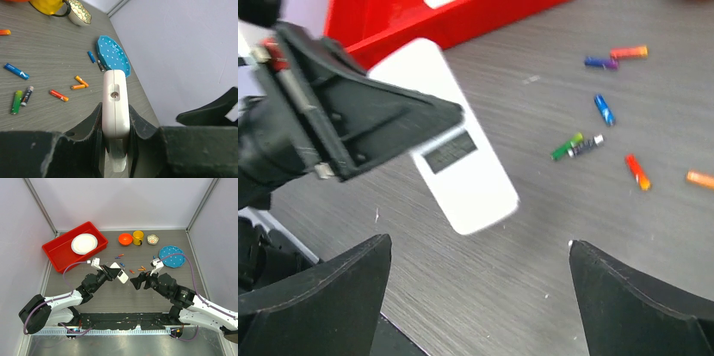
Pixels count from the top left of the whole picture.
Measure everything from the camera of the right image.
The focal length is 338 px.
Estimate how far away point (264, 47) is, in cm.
19.9
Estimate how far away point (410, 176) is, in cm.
48.4
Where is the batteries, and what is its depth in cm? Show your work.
Position in the image: (636, 171)
Edges: (627, 155), (648, 190)
Span in pixels = sqrt((648 - 627)^2 + (190 - 155)^2) = 41 px
Real span: about 4.5 cm
Depth = focal length * real span / span in pixels = 338 * 4.5 / 41 = 37.1 cm
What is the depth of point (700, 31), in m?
0.390
